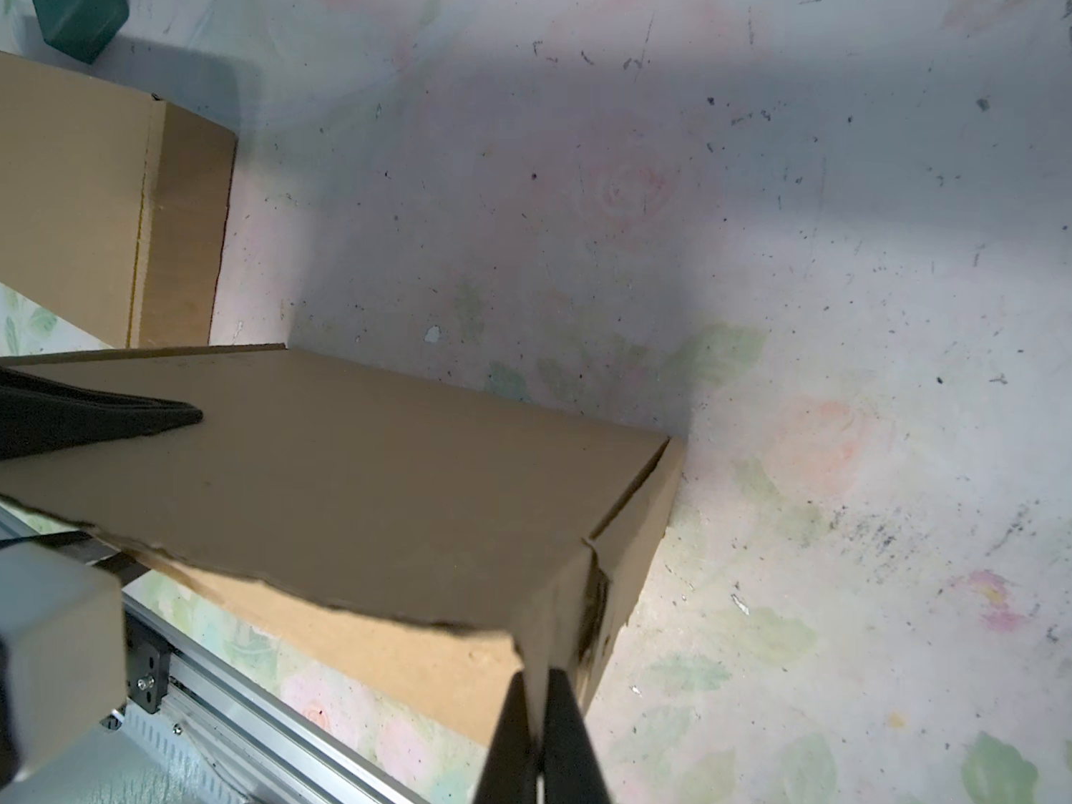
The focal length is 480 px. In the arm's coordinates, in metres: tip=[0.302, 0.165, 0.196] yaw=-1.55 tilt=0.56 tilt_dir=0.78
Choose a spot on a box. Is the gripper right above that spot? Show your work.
Box: pixel (85, 174)
Where the gripper would land: (571, 630)
Gap right in the image ≈ -0.387 m
Gap up in the image ≈ 0.194 m
Image right, in the arm's axes = (cos(yaw), sin(yaw)) = (cos(-1.55), sin(-1.55)) = (0.021, -1.000)
Image up, in the arm's axes = (-sin(yaw), cos(yaw)) = (1.000, 0.021)
Move = gap right × image right + gap up × image up = -0.387 × (0.021, -1.000) + 0.194 × (1.000, 0.021) = (0.186, 0.391) m
New position = tip + move = (0.302, 0.165) + (0.186, 0.391) = (0.488, 0.556) m
Length of the move = √(0.186² + 0.391²) = 0.433 m
Lined up (within 0.02 m)? 0.433 ≥ 0.02, so no
